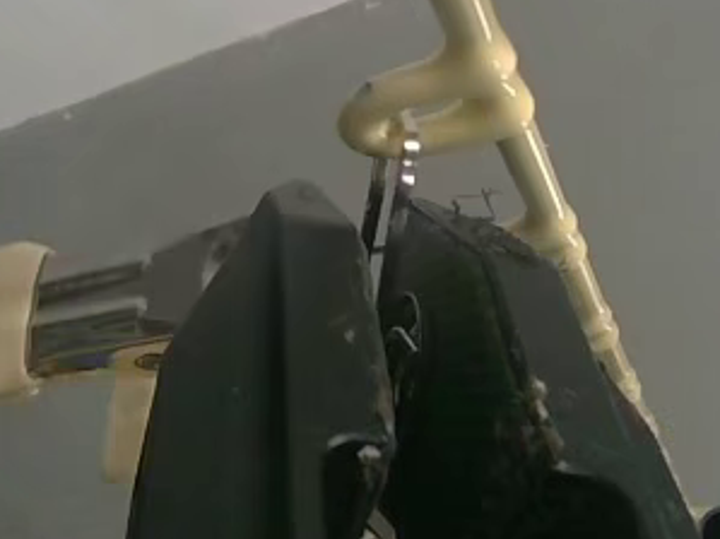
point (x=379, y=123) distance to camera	0.100 m
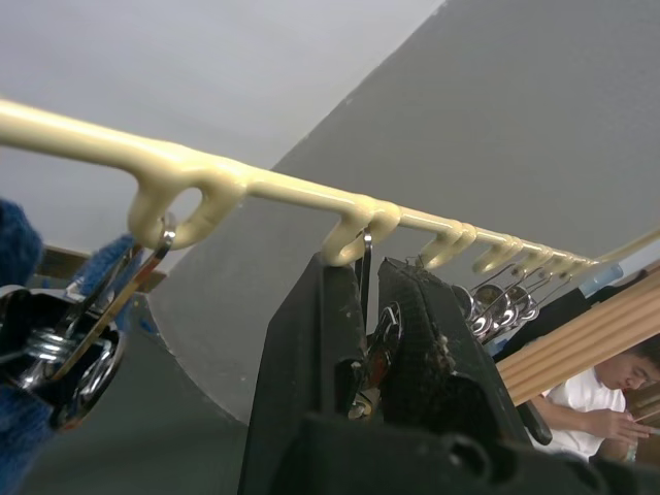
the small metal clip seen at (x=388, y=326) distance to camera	0.081 m
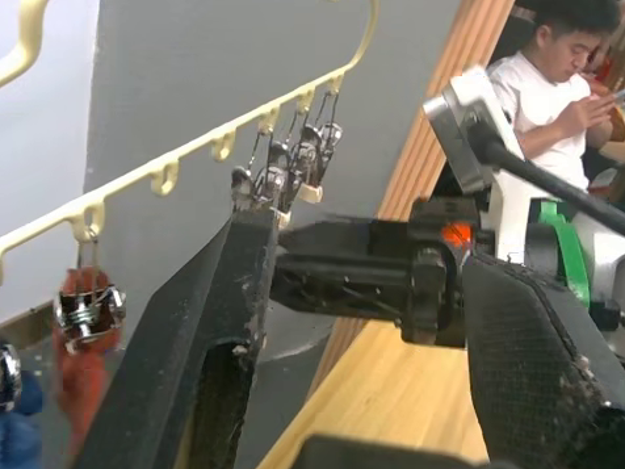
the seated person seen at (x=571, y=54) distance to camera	1.012 m
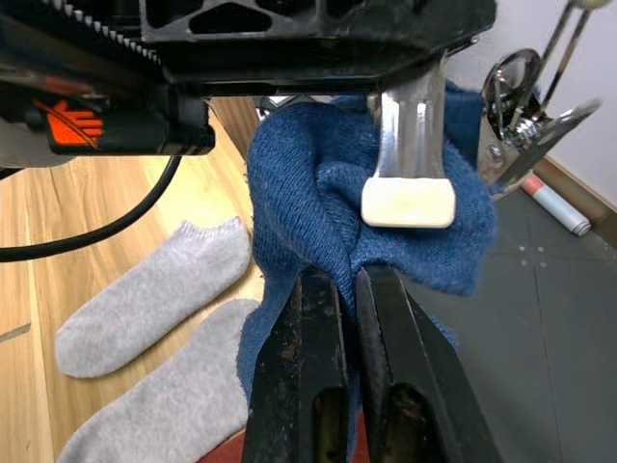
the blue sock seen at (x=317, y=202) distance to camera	0.094 m
